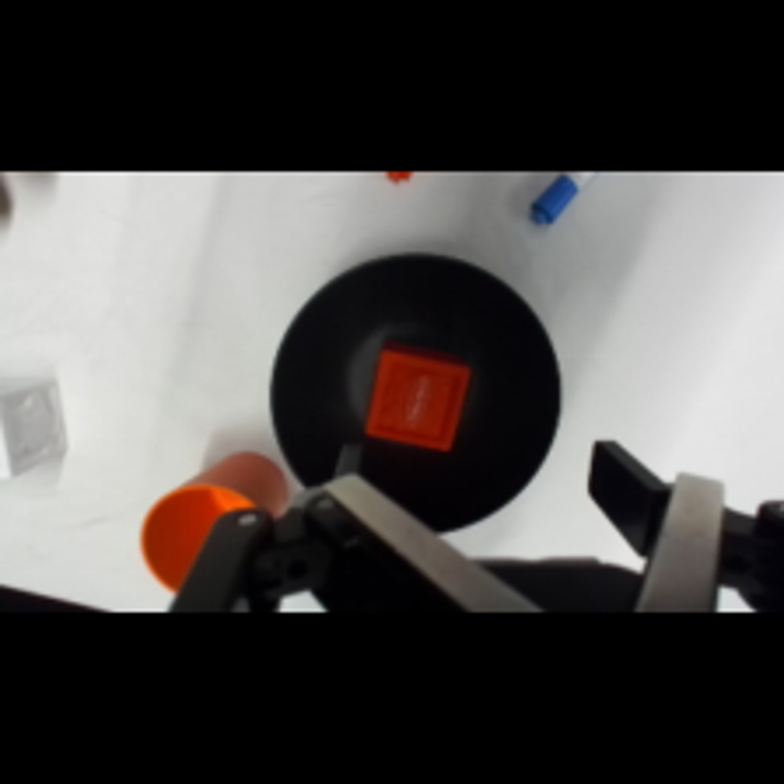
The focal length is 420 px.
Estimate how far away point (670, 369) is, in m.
0.319
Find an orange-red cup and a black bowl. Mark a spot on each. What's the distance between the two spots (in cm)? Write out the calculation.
Orange-red cup: at (176, 526), depth ≈ 28.0 cm
Black bowl: at (327, 362), depth ≈ 29.1 cm
Offset in the image plane ≈ 14.8 cm
Depth offset = 29.1 - 28.0 = 1.1 cm
Straight-line distance = √(offset in the image plane² + depth offset²) = √(14.8² + 1.1²) = 14.8 cm
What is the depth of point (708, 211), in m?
0.295
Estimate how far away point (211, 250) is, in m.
0.291
